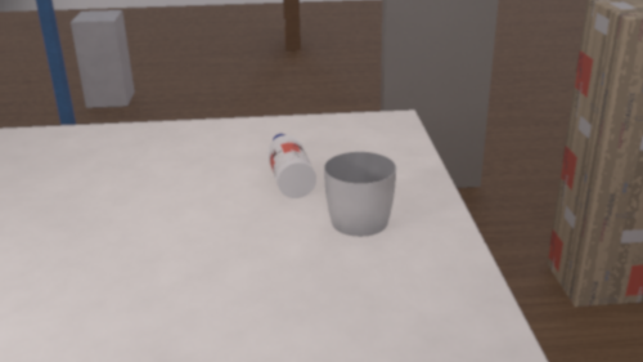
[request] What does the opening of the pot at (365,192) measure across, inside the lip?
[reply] around 0.10 m
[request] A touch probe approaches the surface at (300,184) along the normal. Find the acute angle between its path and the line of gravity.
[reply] around 90°
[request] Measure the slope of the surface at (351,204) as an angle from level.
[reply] around 85°
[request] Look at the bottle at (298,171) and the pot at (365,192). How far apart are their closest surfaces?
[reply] around 0.06 m
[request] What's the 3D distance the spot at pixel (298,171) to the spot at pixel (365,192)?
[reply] around 0.17 m
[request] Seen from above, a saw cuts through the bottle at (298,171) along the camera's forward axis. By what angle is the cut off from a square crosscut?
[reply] around 77°
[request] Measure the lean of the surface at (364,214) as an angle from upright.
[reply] around 7°
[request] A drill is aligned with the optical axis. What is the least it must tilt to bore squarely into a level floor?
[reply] around 62°
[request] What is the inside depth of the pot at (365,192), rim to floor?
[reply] around 0.09 m
